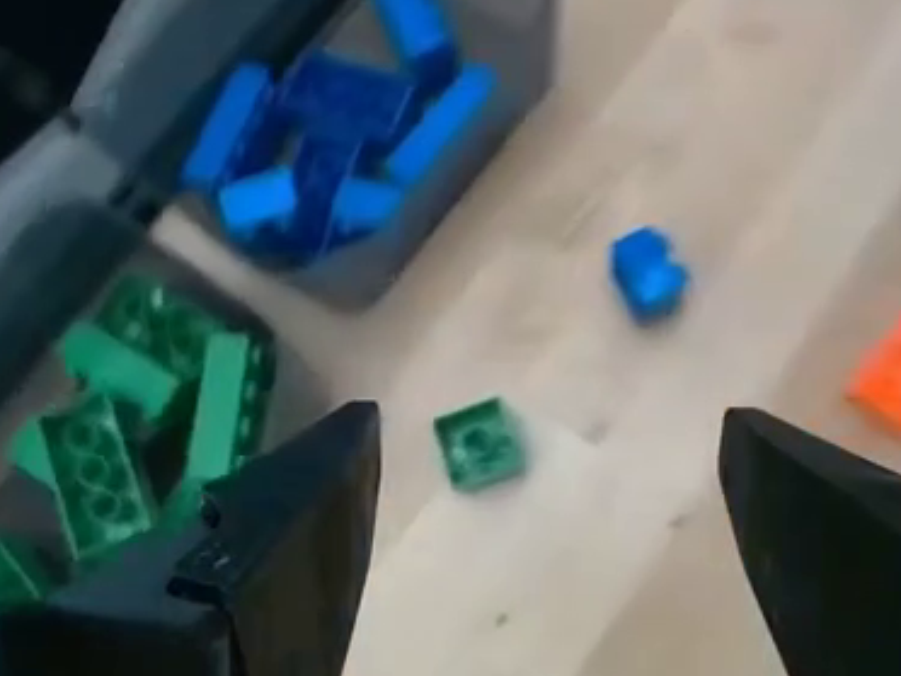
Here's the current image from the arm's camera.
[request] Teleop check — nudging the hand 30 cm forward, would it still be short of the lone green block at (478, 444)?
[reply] No
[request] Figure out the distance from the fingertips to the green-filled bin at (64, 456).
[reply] 0.291 m
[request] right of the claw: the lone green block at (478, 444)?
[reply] No
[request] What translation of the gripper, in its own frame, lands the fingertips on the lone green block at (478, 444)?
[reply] Left 0.011 m, then down 0.116 m, then forward 0.211 m
